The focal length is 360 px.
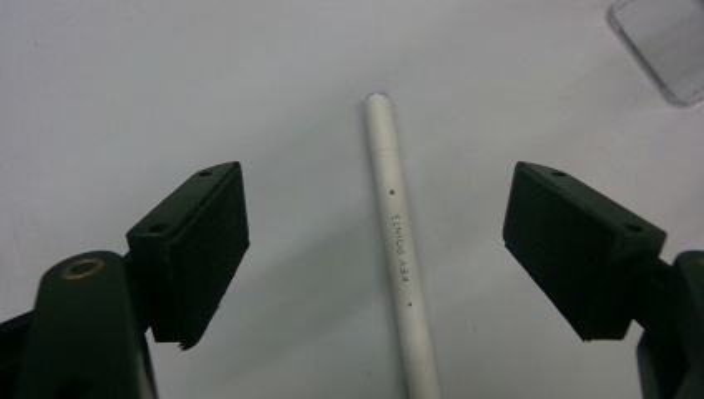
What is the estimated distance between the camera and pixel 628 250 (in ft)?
0.227

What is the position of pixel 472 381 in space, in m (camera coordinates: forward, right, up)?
(0.156, 0.052, -0.079)

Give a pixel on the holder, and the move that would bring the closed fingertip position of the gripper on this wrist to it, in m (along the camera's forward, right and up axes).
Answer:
[664,42], offset (0.066, 0.147, 0.071)

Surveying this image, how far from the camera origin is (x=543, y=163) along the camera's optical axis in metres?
0.168

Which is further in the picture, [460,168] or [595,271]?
[460,168]

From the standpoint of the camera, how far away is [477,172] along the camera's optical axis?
0.557 feet

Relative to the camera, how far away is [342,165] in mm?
175

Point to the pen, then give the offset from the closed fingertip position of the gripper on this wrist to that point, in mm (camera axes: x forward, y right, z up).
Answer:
(399, 250), offset (49, 16, -27)

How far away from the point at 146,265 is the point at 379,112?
12.1 cm

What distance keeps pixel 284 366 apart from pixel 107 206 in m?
0.118

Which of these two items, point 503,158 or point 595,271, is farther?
point 503,158

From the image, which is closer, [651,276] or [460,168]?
[651,276]

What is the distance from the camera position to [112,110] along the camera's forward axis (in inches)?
7.36

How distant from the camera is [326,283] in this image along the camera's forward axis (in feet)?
0.545

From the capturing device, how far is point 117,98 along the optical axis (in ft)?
0.616

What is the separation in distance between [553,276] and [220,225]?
0.274ft

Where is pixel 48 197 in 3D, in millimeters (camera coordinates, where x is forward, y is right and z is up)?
(182, -154, 1)

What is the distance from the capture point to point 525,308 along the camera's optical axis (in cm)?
15.9

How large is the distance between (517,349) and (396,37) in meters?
0.159
